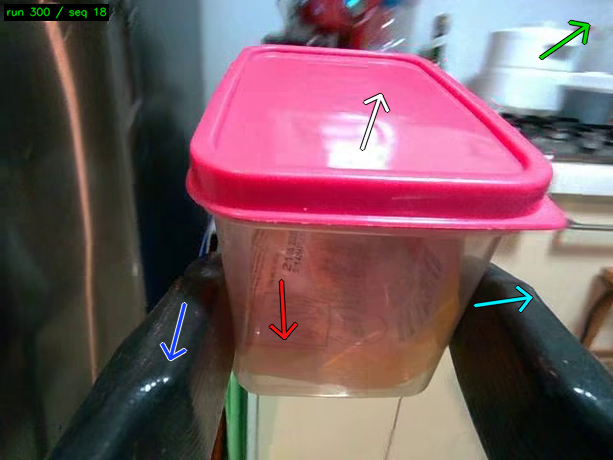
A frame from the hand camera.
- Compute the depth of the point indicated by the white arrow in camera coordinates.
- about 9.9 centimeters
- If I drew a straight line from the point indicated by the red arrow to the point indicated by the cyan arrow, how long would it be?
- about 5.4 centimeters
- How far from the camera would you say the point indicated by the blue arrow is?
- about 6.0 centimeters
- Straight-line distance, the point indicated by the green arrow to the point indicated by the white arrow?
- about 116.3 centimeters
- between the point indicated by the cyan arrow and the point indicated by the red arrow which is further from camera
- the point indicated by the red arrow
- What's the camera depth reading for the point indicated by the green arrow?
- about 93.9 centimeters
